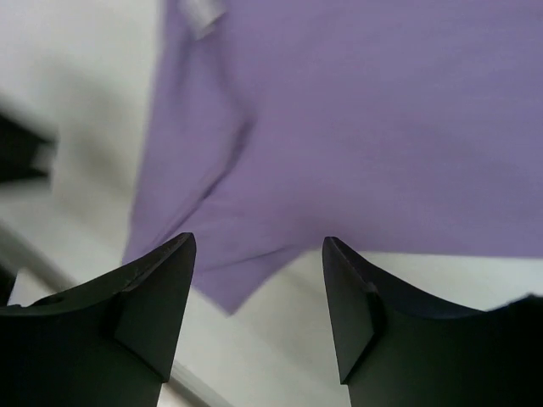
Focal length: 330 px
Q1. What's the distance to the spot at (328, 347) from the camera position? A rough figure will do.
A1. Depth: 285 millimeters.

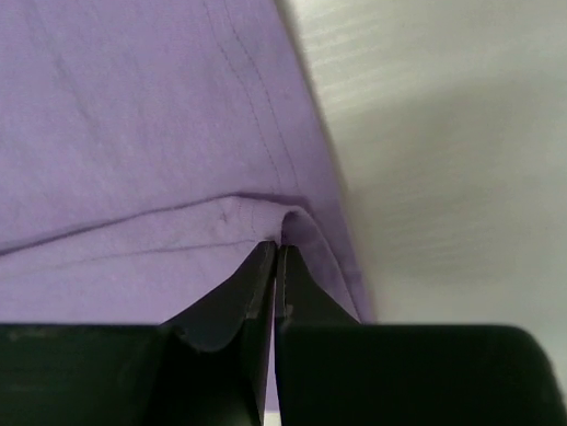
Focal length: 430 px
Q2. What's the distance to the spot at (409, 160) from the camera position? A rough figure will do.
A2. Depth: 140 millimeters.

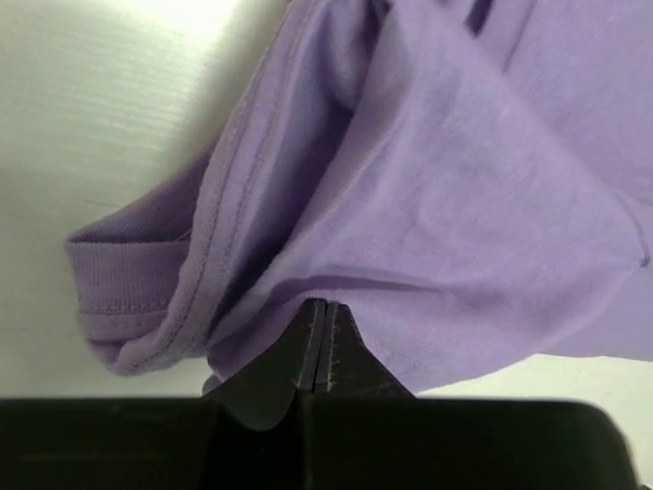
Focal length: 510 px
Q3. What's the distance to the spot at (448, 195) from the camera position? A rough figure will do.
A3. Depth: 177 millimeters.

